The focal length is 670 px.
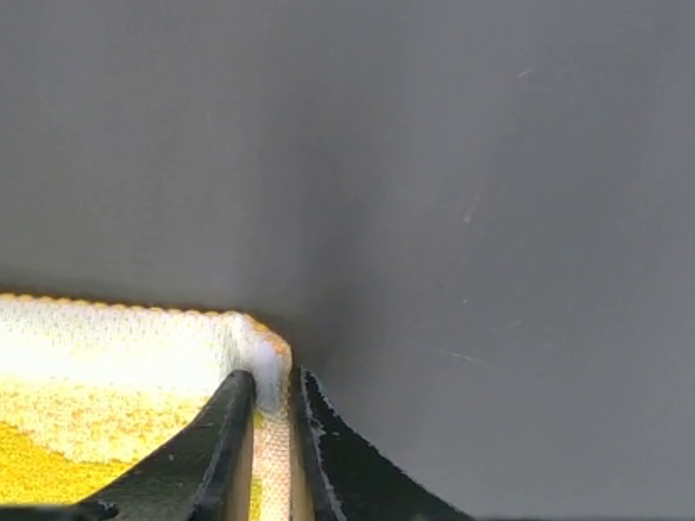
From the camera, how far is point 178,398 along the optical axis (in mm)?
146

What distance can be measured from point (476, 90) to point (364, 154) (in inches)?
0.97

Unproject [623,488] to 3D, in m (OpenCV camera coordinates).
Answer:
(0.063, 0.052, 0.155)

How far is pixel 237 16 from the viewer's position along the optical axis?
129 millimetres

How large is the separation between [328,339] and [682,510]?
92 mm

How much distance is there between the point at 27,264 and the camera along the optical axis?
141mm

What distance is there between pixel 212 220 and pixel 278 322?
26mm

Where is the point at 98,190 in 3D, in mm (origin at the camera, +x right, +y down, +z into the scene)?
(-53, -15, 137)

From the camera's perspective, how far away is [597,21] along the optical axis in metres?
0.130

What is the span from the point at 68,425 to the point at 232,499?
0.255 feet

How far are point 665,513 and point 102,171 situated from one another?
149 millimetres

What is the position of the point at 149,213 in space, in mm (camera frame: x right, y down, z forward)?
(-42, -10, 139)

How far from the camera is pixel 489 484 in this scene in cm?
15.5

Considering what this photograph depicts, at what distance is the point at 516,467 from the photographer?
154 mm

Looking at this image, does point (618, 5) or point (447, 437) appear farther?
point (447, 437)

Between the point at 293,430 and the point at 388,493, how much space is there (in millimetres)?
63

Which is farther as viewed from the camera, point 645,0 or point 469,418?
point 469,418

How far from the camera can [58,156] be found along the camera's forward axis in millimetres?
135

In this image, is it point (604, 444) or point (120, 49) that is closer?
point (120, 49)

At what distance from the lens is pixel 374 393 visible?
5.87 inches

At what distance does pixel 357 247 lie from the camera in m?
0.141
